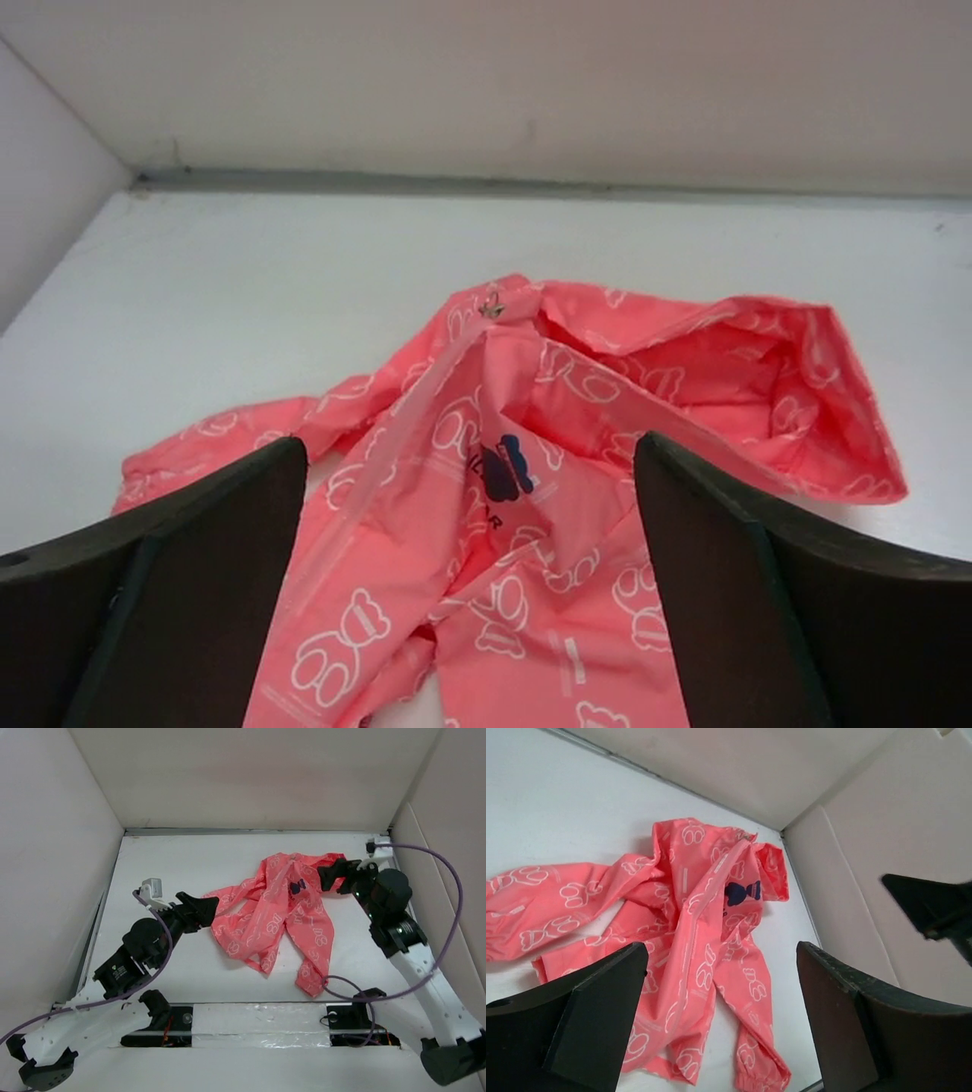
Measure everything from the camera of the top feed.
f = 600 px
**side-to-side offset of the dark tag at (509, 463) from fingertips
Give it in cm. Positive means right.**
+1.7

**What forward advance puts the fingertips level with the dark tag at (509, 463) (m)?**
0.096

